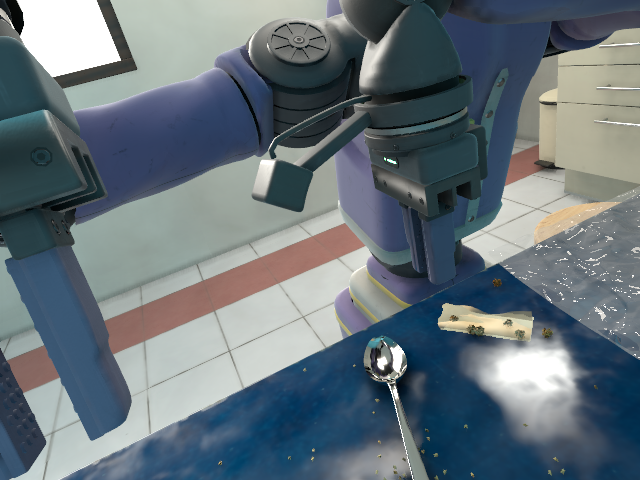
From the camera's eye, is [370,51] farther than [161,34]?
No

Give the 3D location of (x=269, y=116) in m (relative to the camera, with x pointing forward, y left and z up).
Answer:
(0.359, 0.043, 0.106)

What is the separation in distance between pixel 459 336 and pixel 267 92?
0.239 metres

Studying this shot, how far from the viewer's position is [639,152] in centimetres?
153.1

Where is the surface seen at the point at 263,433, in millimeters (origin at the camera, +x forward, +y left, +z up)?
(264, 36, -122)

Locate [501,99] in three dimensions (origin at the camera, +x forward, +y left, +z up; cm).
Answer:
(44.2, -19.2, 14.9)

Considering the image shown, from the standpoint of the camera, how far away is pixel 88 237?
193.2cm

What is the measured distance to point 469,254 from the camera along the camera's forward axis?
2.016 feet

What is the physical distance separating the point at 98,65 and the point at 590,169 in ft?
6.947

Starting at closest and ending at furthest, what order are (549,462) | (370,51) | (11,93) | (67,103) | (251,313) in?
1. (11,93)
2. (67,103)
3. (549,462)
4. (370,51)
5. (251,313)

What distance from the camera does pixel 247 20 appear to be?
6.207 ft

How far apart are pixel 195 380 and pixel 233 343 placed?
0.616ft

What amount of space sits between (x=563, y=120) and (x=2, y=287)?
2.549 metres

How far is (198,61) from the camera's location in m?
1.869

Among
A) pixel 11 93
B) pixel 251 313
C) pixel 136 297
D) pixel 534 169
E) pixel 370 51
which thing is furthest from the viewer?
pixel 534 169

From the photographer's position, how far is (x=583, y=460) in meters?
0.206

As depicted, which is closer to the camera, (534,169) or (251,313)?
(251,313)

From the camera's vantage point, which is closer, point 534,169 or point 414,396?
point 414,396

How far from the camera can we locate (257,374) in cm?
135.5

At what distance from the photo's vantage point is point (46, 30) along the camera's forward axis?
65.82 inches

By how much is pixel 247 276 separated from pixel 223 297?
6.55 inches

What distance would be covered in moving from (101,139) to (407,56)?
8.31 inches

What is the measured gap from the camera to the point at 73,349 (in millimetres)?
113
